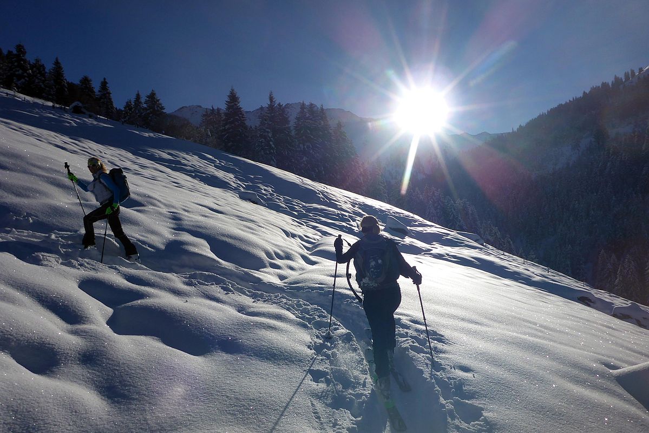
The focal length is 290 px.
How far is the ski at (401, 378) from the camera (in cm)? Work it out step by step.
Opposite edges: (391, 368), (408, 391)
True size ≈ 33.3 cm
Size in pixels = √((408 − 391)² + (391 − 368)²) = 29 px
Depth = focal length × true size ÷ size in pixels = 290 × 33.3 ÷ 29 = 333.0 cm
